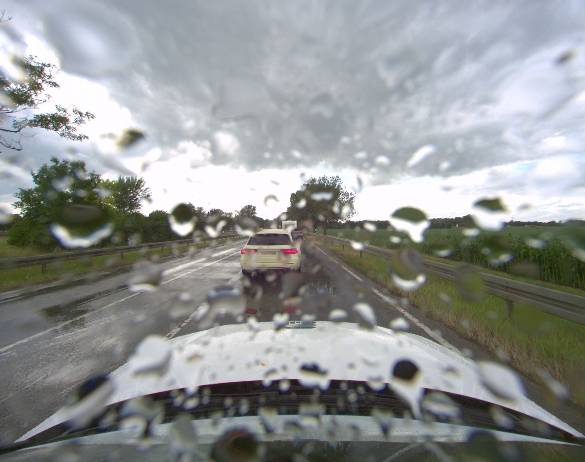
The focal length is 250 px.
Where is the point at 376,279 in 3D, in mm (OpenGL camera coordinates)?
(2315, -1304, -7035)

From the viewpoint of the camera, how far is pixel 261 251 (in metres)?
7.19

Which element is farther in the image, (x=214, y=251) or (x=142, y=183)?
(x=142, y=183)

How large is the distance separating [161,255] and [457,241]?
18.5 meters

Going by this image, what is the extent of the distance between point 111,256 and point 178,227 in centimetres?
3159

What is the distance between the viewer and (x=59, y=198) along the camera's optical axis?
25.2m

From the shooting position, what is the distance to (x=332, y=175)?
47032 mm

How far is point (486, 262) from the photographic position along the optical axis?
1439cm

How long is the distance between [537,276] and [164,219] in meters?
43.5

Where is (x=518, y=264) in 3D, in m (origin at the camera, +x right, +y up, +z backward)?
(10.76, -1.55, -12.13)

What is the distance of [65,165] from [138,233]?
12.7 m

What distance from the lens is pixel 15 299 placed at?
769cm

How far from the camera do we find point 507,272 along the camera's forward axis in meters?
12.4

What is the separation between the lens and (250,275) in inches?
282

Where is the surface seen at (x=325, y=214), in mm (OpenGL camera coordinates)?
(6095, 3059, -46631)

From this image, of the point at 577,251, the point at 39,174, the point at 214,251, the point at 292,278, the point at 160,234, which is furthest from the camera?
the point at 160,234

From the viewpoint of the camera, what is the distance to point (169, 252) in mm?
16186

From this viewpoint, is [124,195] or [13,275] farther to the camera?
[124,195]

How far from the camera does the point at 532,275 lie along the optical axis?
11.2 m

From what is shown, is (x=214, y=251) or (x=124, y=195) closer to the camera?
(x=214, y=251)

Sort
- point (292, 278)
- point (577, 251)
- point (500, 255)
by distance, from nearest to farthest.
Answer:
1. point (292, 278)
2. point (577, 251)
3. point (500, 255)

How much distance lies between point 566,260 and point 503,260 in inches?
127

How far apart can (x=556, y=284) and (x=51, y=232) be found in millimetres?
37103
